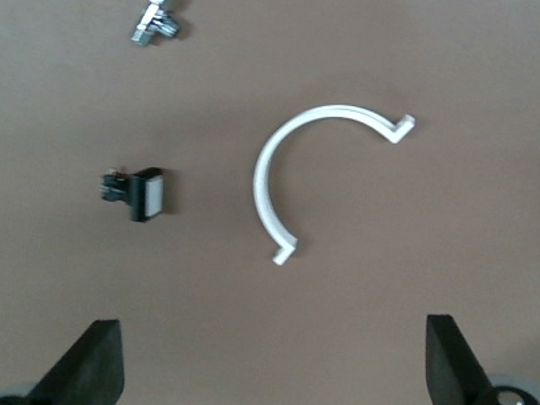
Per the wrist feed, pointing the jaws at the white curved strip needs a move up.
Aligning the TCP with the white curved strip requires a shift to the right.
Along the gripper's pointing direction, the white curved strip lies ahead of the fingertips by 326 mm.
